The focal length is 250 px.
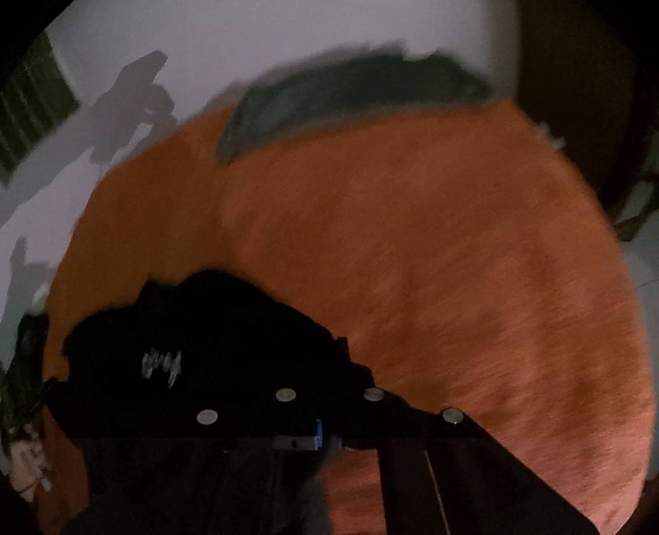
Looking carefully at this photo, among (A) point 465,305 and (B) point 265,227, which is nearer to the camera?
(A) point 465,305

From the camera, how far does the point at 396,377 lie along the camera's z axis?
7.38 inches

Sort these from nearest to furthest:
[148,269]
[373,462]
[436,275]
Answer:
[373,462] → [436,275] → [148,269]

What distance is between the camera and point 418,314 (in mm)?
211

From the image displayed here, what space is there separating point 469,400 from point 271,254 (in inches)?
9.59

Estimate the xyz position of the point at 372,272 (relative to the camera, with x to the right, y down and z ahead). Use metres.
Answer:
(0.042, -0.006, 0.242)

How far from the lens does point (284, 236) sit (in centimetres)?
28.9

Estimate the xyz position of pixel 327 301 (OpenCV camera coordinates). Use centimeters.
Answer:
(-0.1, 2.1, 23.5)

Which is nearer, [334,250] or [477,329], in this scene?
[477,329]

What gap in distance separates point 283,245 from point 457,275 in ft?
0.61

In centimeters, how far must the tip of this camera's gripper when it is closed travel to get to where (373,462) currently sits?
11.2

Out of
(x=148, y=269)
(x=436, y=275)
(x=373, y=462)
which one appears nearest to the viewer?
(x=373, y=462)

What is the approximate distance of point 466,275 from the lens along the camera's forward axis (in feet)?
0.72

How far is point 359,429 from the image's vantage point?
72 millimetres

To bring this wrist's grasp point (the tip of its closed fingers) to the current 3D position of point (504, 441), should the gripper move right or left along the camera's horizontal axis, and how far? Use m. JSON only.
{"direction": "right", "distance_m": 0.139}

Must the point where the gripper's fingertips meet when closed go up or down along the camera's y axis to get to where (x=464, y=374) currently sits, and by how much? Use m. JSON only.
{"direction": "down", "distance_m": 0.041}

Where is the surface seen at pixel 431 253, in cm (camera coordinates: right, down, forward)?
(10.3, -2.6, 24.0)

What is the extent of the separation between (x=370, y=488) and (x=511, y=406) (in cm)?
13.0

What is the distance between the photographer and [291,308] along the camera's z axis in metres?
0.24

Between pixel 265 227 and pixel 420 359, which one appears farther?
pixel 265 227

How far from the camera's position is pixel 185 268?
295 millimetres

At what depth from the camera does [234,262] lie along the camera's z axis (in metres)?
0.28

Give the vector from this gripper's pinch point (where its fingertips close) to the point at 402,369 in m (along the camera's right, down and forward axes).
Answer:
(0.058, 0.036, 0.061)

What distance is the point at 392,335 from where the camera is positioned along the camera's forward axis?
0.678 ft

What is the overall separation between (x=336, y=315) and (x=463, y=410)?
13.8 cm

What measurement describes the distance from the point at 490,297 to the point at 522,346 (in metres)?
0.06

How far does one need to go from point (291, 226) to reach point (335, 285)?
0.10m
